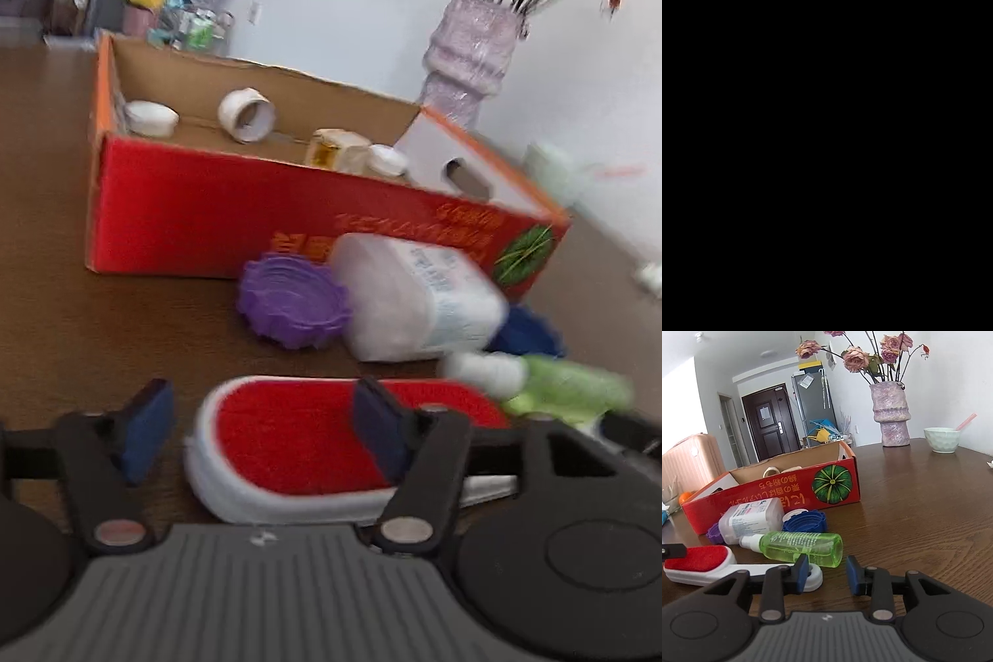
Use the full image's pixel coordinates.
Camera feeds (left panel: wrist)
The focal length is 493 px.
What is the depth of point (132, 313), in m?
0.21
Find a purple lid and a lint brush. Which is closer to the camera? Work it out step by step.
Purple lid: at (290, 301), depth ≈ 21.9 cm
Lint brush: at (301, 446), depth ≈ 13.9 cm
Depths: 13.9 < 21.9
Answer: lint brush
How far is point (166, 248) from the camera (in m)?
0.23
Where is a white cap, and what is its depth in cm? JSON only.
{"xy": [151, 117], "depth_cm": 36.8}
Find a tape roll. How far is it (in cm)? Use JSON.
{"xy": [246, 113], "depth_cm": 41.5}
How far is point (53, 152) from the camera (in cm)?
31.0
